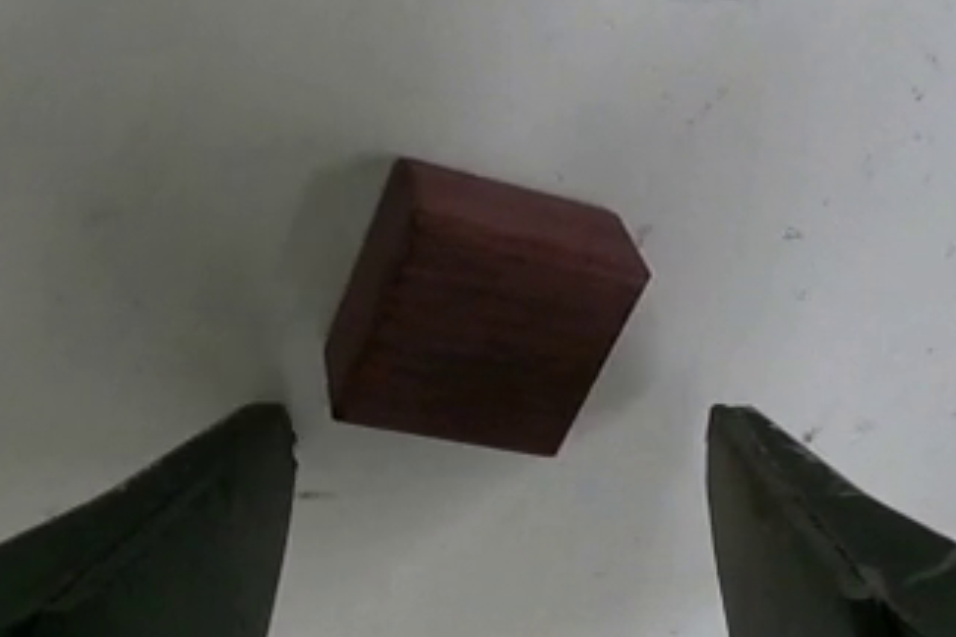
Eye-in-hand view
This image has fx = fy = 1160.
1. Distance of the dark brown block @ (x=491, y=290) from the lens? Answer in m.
0.128 meters
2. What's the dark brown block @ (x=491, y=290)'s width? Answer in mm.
31 millimeters
